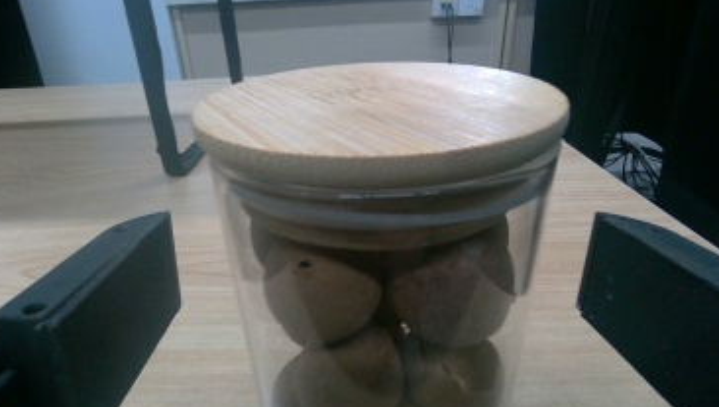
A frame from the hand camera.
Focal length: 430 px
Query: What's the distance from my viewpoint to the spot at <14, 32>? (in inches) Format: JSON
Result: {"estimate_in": 55.1}
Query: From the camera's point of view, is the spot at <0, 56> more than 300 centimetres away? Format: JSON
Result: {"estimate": false}
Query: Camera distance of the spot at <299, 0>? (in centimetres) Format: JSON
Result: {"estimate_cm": 150.6}
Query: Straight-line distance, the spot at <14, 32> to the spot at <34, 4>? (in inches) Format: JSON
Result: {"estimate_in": 6.4}
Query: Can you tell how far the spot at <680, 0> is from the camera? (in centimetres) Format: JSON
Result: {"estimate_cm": 117.6}
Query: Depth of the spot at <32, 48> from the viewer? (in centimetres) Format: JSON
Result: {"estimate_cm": 145.5}
